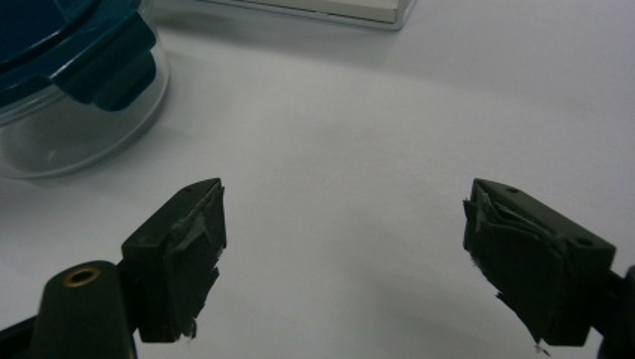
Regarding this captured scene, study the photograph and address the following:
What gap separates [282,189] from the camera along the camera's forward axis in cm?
17.0

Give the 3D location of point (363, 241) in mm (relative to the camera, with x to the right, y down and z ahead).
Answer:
(21, 29, 150)

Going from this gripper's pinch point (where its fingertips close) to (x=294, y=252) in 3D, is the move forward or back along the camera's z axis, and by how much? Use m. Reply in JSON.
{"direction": "forward", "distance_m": 0.038}

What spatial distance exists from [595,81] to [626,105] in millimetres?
21

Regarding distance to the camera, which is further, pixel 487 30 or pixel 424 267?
pixel 487 30

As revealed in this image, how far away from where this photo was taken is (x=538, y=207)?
0.247 ft

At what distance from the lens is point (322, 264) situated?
146 mm

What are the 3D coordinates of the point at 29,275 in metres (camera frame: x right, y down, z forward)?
(-0.141, 0.048, 0.159)

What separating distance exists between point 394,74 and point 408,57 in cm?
1.8

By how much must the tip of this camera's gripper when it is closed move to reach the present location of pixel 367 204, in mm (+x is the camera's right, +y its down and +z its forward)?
(16, 6, 48)

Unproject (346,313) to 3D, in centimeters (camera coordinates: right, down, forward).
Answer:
(1.2, 5.6, 13.4)

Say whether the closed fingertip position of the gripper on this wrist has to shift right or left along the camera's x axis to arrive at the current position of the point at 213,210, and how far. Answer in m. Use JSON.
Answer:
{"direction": "left", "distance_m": 0.037}

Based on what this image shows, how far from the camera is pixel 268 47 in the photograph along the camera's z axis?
234mm

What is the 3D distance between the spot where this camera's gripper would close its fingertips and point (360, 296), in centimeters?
5.1

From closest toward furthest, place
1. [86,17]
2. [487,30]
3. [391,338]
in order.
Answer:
[391,338]
[86,17]
[487,30]

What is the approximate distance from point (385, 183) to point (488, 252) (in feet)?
0.279

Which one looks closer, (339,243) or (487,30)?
(339,243)

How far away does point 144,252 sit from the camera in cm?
6.4

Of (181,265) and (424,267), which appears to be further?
(424,267)

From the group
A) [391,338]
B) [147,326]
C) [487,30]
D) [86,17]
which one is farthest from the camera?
[487,30]

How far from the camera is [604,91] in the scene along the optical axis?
0.182 m

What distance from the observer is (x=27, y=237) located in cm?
17.0

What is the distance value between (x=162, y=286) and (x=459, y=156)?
152 mm

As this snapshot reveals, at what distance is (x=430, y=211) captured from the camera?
0.154 m

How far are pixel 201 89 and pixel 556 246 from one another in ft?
0.695

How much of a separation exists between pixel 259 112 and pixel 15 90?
0.365 feet

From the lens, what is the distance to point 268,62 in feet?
0.740
